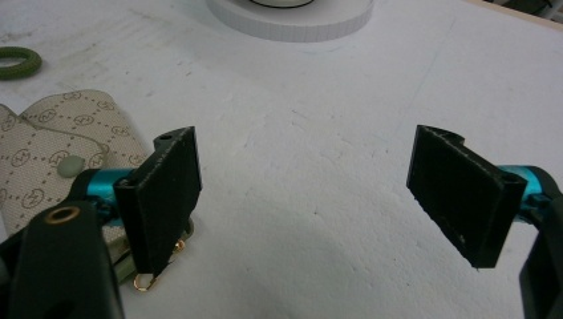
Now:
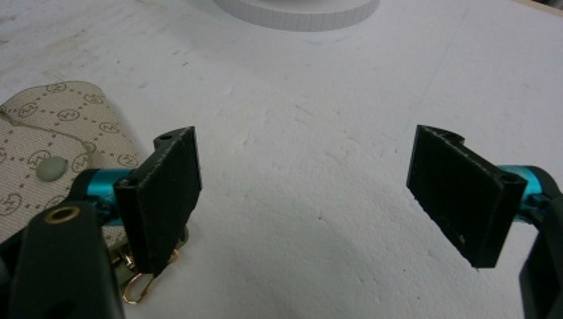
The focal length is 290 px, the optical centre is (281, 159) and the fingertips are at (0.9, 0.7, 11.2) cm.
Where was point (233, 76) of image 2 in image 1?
[233, 84]
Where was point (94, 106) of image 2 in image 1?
[107, 112]
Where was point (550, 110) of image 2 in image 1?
[533, 113]
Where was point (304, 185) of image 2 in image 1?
[301, 183]
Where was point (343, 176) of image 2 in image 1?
[337, 174]
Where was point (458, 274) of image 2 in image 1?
[445, 263]
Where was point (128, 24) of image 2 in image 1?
[135, 38]
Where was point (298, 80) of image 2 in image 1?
[294, 87]
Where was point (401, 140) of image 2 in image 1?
[392, 141]
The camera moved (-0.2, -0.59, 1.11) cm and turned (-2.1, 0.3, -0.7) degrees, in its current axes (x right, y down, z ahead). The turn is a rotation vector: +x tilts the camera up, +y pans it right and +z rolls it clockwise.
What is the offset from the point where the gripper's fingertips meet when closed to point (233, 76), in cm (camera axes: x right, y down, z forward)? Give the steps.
Same point in image 1: (233, 84)
Lens distortion: small
With the camera's turn undone = (233, 84) rotated by (2.1, -0.3, 0.7) degrees = (232, 72)
Shift in y = 72 - 76 = -4 px, too small to triangulate
Depth ~ 19.2 cm
Right of the camera = (x - centre x) * depth / focal length = (233 - 281) * 19.2 / 290 = -3.2 cm
Down from the camera = (y - centre y) * depth / focal length = (76 - 159) * 19.2 / 290 = -5.5 cm
Offset = (right, down, depth) - fingertips = (-3.2, -5.5, 19.2) - (0.9, 0.7, 11.2) = (-4.1, -6.2, 8.0) cm
Would closing now pinch that exact spot? no
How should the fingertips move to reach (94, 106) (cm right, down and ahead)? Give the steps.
Same point in image 1: (107, 112)
Lens distortion: small
With the camera's turn undone = (107, 112) rotated by (2.1, -0.3, 0.7) degrees = (104, 99)
Shift in x = 104 - 94 = 10 px
Pixels from centre = 104 - 281 = -177 px
Depth = (focal length * move right - pixels from centre * move ahead) / shift = (290 * (-0.2) - (-177) * 1.11) / 10 = (-58 - (-196.47)) / 10 = 138.47 / 10 = 13.8 cm
Right of the camera = (x - centre x) * depth / focal length = (94 - 281) * 13.8 / 290 = -8.9 cm
Down from the camera = (y - centre y) * depth / focal length = (106 - 159) * 13.8 / 290 = -2.5 cm
Offset = (right, down, depth) - fingertips = (-8.9, -2.5, 13.8) - (0.9, 0.7, 11.2) = (-9.8, -3.2, 2.6) cm
Would closing now pinch that exact spot? no
